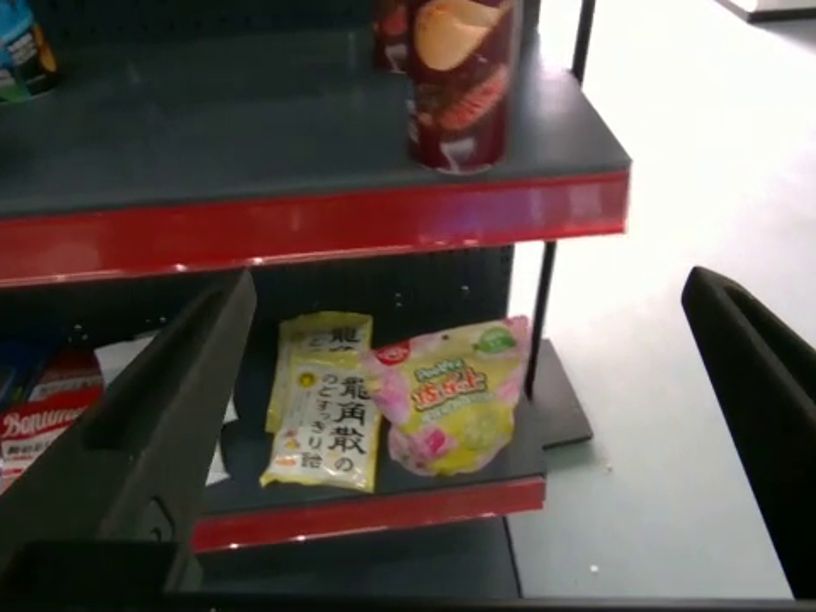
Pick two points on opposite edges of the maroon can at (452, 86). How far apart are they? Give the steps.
Actual size: about 5.6 cm
Edge pixels: (413, 86), (510, 86)
Size in pixels = 510 - 413 = 97 px
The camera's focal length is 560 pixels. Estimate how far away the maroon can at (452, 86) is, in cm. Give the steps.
Distance from the camera = focal length * actual size / size in pixels = 560 * 5.6 / 97 = 32.3 cm
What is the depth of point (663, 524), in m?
1.126
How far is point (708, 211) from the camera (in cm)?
176.1
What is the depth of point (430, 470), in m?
0.651
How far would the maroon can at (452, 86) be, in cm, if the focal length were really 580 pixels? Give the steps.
Distance from the camera = focal length * actual size / size in pixels = 580 * 5.6 / 97 = 33.5 cm
